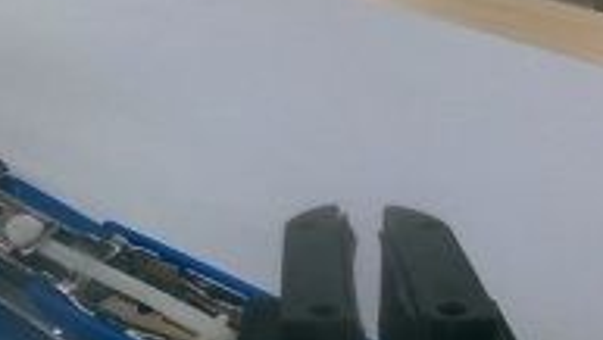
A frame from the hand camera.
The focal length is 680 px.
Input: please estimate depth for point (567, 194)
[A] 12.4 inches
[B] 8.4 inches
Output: B
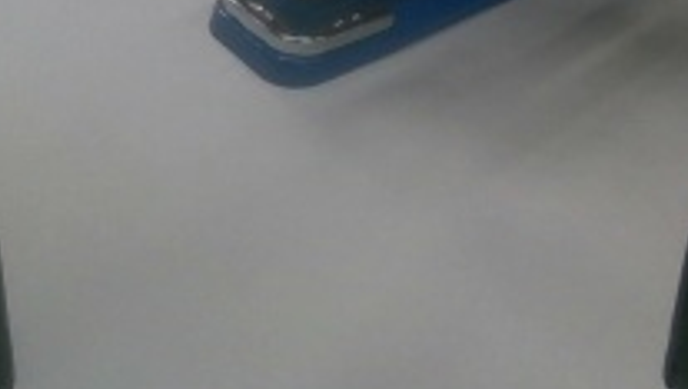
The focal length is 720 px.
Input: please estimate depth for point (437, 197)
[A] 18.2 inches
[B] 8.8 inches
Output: B
